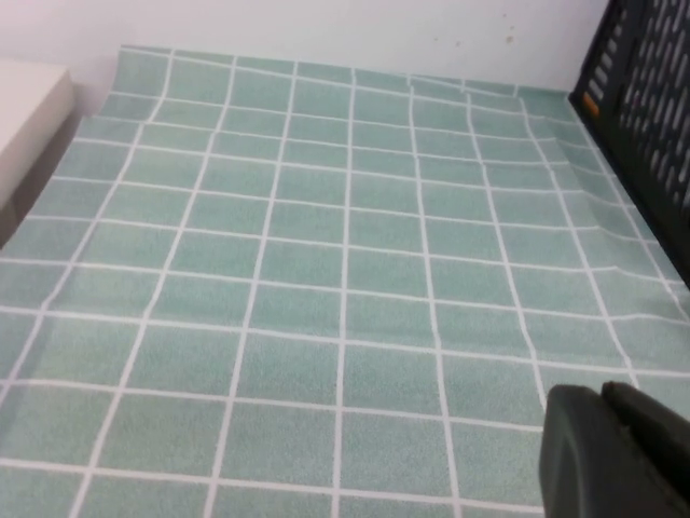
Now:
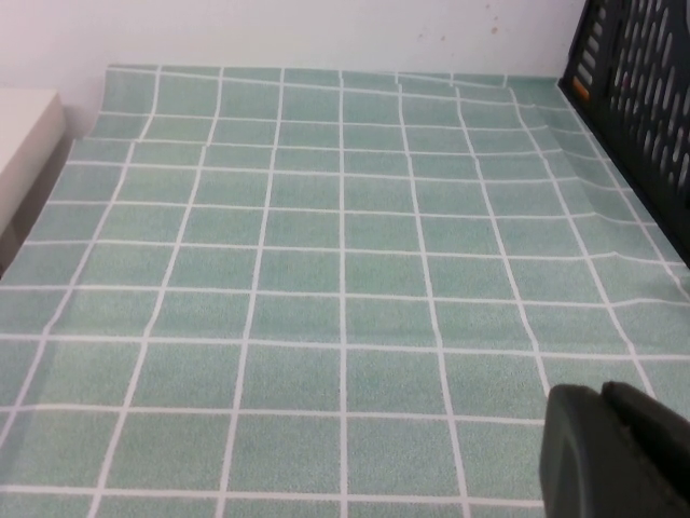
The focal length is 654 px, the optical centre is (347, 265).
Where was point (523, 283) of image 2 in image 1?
[524, 291]
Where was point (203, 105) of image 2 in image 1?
[214, 92]
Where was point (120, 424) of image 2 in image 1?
[114, 404]
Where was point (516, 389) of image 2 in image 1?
[513, 395]
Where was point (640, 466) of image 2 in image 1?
on the gripper
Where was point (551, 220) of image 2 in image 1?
[554, 231]
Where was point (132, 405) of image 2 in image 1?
[127, 386]
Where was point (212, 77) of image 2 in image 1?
[225, 65]
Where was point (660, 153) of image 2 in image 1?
[666, 173]
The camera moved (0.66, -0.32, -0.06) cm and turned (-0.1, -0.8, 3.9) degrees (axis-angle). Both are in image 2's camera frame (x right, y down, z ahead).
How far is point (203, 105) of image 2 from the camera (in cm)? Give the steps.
Same point in image 1: (214, 92)
Lens distortion: small
Corrected for the turn = (214, 92) rotated by (0.1, 0.8, -3.9) degrees = (212, 100)
Parallax in x = 212 - 203 = 9 px, too small to triangulate
Estimated depth ≈ 52.0 cm
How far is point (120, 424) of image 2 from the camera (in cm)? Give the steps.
Same point in image 1: (114, 404)
Lens distortion: small
Corrected for the turn = (114, 404) rotated by (0.1, 0.8, -3.9) degrees = (134, 417)
Parallax in x = 134 - 120 = 14 px
Pixels from centre = 134 - 347 = -213 px
Depth = (focal length * move right - pixels from centre * move ahead) / parallax = (654 * 0.66 - (-213) * (-0.06)) / 14 = (431.64 - 12.78) / 14 = 418.86 / 14 = 29.9 cm
